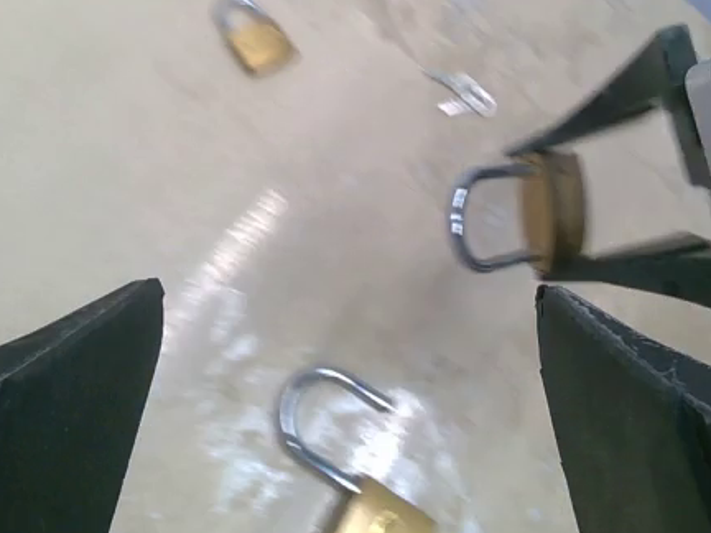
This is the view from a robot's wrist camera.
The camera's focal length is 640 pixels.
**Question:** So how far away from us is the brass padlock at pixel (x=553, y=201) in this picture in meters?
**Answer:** 0.303 m

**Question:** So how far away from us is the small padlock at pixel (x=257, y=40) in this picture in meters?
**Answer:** 0.424 m

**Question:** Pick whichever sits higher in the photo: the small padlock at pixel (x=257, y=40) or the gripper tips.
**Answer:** the small padlock at pixel (x=257, y=40)

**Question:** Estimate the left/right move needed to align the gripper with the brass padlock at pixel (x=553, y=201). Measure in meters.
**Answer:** 0.090 m to the right

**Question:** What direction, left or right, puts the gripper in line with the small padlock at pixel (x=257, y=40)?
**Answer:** left

